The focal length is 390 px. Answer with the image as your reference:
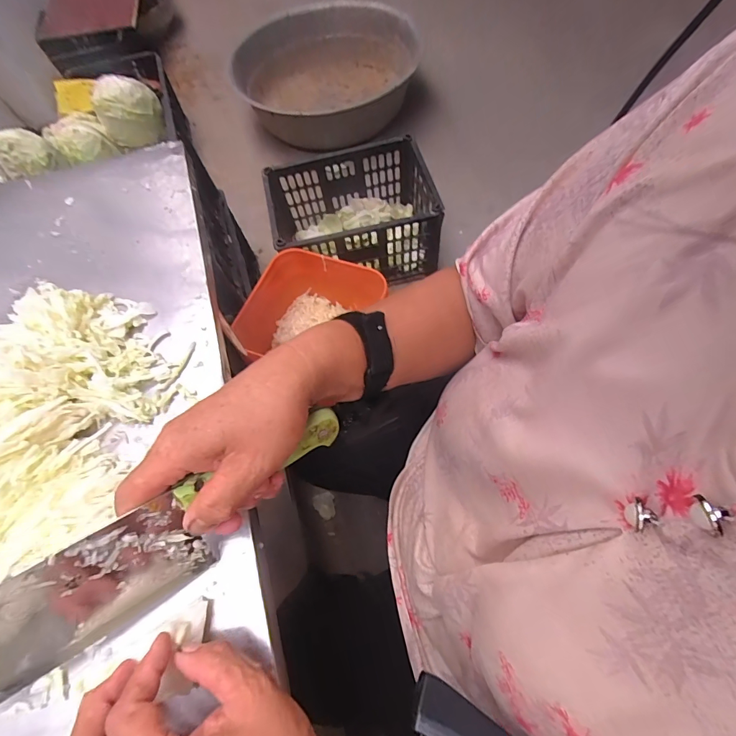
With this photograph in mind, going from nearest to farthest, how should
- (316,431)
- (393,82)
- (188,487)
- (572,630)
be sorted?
(572,630), (188,487), (316,431), (393,82)

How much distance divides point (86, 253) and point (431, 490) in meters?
0.436

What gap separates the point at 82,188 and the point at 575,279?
52.4cm

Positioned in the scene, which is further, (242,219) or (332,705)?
(242,219)

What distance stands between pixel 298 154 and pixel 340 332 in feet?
5.233

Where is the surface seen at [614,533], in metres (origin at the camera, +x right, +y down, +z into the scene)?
(0.113, 0.076, 0.180)

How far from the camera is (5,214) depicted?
443 mm

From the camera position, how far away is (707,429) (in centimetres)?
15.2

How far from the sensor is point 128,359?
350 mm

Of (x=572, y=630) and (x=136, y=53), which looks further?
(x=136, y=53)

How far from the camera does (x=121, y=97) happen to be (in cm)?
79.8

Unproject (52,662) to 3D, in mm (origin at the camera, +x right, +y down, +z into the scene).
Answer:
(-189, 177, 236)

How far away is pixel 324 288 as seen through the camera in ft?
3.575

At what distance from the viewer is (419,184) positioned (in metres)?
1.246

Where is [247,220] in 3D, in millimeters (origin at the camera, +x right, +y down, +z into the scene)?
(-513, -627, 1665)

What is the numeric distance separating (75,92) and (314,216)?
945 millimetres

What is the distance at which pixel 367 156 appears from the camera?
4.106ft

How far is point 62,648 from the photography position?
23.4 centimetres

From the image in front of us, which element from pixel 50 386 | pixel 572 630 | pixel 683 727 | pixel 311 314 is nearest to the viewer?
pixel 683 727

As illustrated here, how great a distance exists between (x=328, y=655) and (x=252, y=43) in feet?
6.766

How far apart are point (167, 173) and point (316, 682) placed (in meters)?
0.892

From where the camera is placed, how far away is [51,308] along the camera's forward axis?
35.2cm
